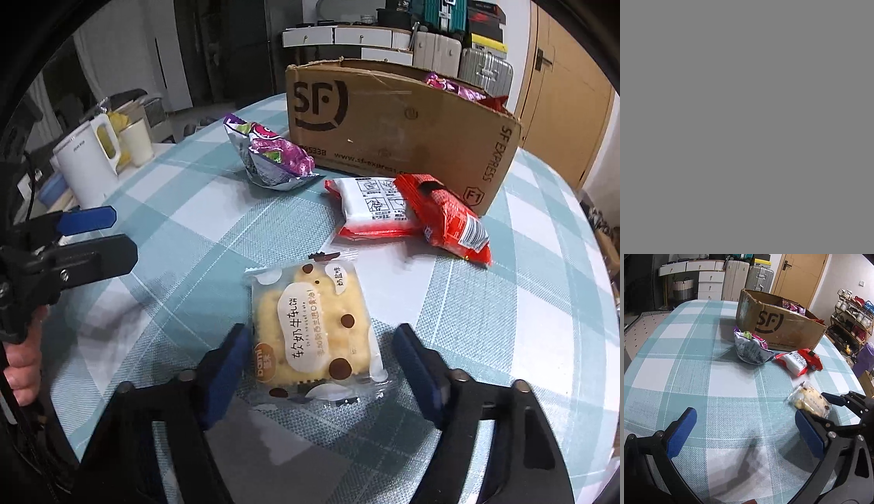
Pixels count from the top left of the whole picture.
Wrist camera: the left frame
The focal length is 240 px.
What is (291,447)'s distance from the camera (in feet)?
0.33

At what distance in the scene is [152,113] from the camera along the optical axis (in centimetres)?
118.2

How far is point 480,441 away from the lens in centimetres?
9.0

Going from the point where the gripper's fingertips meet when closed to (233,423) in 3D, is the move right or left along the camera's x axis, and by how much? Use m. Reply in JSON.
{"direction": "left", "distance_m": 0.051}

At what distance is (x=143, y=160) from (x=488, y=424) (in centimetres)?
90.2

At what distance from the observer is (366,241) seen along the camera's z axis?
0.598 ft

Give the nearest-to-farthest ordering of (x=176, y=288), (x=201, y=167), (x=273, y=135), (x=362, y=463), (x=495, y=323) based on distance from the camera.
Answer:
(x=362, y=463) < (x=495, y=323) < (x=176, y=288) < (x=273, y=135) < (x=201, y=167)

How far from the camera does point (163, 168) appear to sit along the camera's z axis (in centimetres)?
29.2

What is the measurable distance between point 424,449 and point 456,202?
15.8 centimetres

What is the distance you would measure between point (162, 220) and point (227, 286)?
0.427 feet

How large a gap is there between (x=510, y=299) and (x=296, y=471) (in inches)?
7.50

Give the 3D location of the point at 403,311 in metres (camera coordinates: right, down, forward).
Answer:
(0.053, 0.028, 0.147)

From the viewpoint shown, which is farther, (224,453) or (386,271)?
(386,271)

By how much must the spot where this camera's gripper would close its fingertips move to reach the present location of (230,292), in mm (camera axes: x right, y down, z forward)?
(-65, -20, 29)

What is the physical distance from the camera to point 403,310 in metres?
0.15

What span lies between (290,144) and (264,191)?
5.7cm

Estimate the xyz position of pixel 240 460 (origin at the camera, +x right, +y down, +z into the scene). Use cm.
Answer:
(-4.4, 10.5, 9.3)

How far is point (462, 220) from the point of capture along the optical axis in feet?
0.47

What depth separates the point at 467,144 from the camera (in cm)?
15.1

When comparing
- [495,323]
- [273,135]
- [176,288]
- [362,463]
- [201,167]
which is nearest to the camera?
[362,463]

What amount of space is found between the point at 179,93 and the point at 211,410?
153.38 inches

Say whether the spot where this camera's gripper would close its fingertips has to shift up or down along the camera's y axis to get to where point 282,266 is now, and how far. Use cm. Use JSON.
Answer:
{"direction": "up", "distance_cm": 3.8}

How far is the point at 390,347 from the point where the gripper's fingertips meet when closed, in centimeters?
4.2

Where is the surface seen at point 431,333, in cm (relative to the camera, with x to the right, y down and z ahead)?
(7.0, 4.1, 13.7)

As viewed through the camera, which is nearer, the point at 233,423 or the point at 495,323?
the point at 233,423

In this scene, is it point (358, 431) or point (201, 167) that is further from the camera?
point (201, 167)

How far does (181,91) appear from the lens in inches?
87.25
